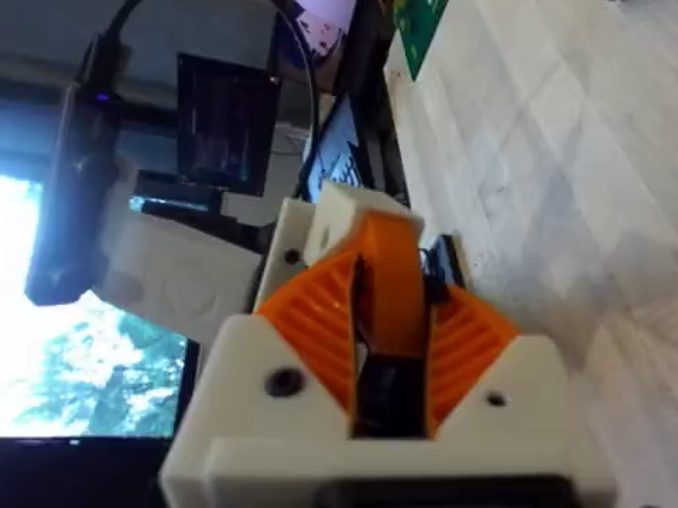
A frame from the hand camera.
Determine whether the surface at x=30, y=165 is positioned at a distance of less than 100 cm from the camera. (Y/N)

N

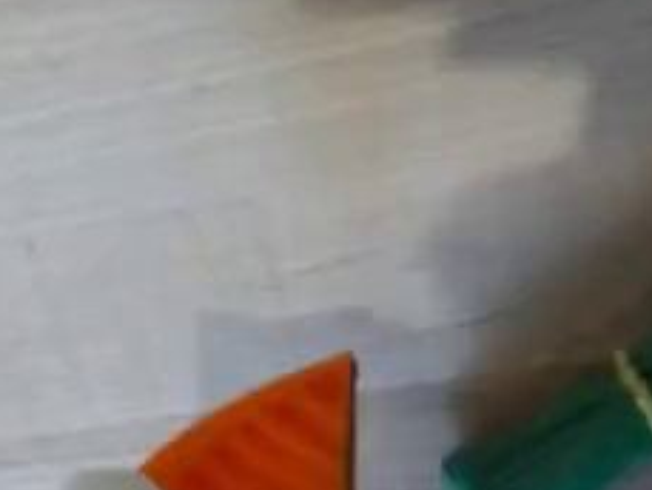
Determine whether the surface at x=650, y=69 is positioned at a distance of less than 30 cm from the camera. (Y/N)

Y

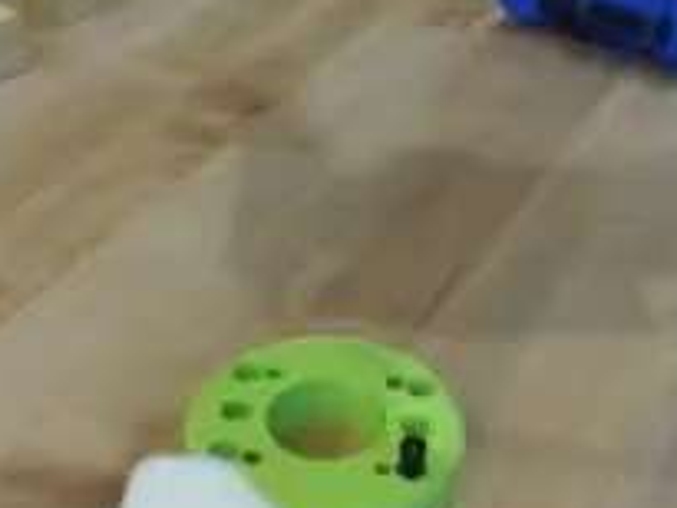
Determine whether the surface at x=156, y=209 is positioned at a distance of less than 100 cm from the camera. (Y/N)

Y

